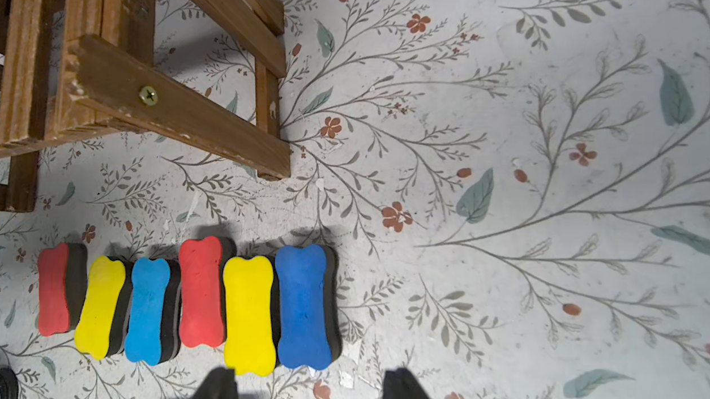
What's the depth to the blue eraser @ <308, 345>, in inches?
I'd say 9.3 inches.

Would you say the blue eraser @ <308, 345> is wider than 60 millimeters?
no

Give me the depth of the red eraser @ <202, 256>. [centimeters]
27.7 centimeters.

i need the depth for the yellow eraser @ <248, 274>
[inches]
About 10.3 inches.

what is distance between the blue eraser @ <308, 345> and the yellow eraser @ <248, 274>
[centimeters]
Roughly 6.0 centimeters in a straight line.

